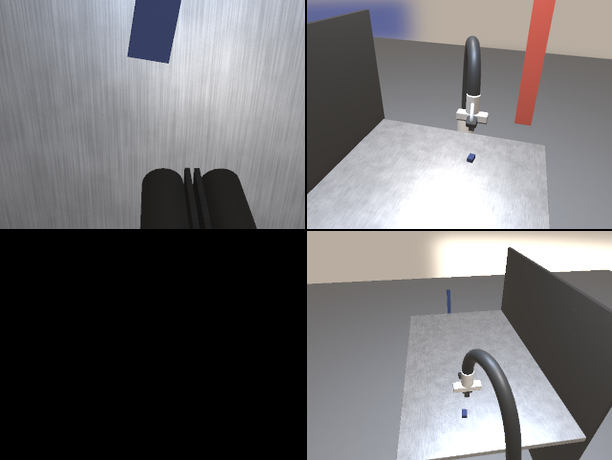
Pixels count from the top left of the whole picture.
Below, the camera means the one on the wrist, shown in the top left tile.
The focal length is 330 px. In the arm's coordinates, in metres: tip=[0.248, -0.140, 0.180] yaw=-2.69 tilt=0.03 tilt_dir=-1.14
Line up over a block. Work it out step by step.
Block: pixel (153, 25)
Spot straight below the gripper: (167, 46)
Offset right in the picture ≈ -0.008 m
Offset up in the picture ≈ 0.012 m
Picture right, in the arm's axes = (cos(yaw), sin(yaw)) = (cos(-2.69), sin(-2.69)) = (-0.900, -0.436)
Picture up, in the arm's axes = (-sin(yaw), cos(yaw)) = (0.436, -0.900)
Move = offset right × picture right + offset up × picture up = -0.008 × (-0.900, -0.436) + 0.012 × (0.436, -0.900) = (0.012, -0.007) m
Goal = tip + move = (0.248, -0.140) + (0.012, -0.007) = (0.260, -0.147) m
Distance to move = √(0.012² + (-0.007)²) = 0.014 m
Lined up before moving (within 0.02 m)? 0.014 < 0.02, so yes
